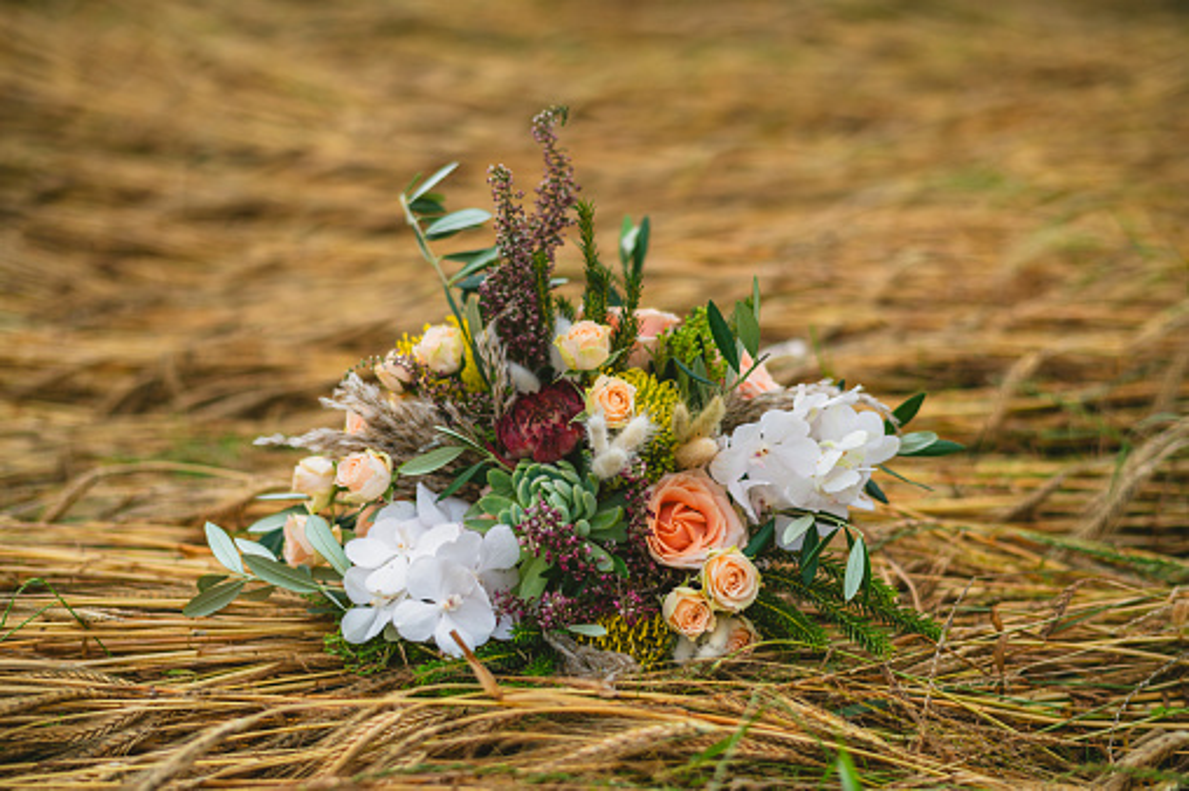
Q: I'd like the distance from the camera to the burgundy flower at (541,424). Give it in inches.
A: approximately 22 in
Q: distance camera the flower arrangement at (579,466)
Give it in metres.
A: approximately 0.60 m
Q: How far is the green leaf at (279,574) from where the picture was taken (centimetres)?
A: approximately 59 cm
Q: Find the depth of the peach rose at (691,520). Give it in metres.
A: approximately 0.58 m
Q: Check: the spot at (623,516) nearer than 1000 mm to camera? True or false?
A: true
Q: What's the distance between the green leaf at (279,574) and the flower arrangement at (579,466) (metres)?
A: approximately 0.20 m
